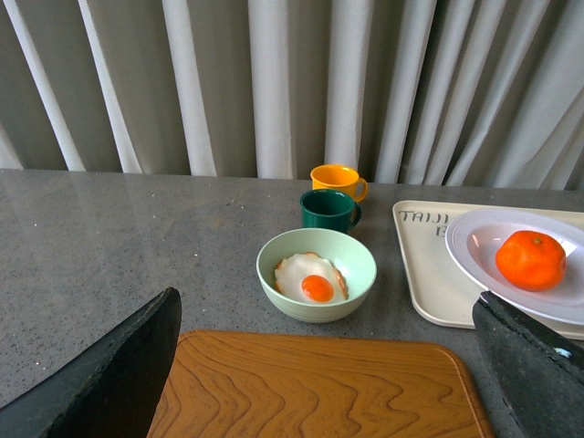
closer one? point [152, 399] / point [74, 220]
Point [152, 399]
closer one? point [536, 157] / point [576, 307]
Point [576, 307]
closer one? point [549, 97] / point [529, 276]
Point [529, 276]
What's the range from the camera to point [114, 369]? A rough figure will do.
3 inches
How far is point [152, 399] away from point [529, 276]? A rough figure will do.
18 inches
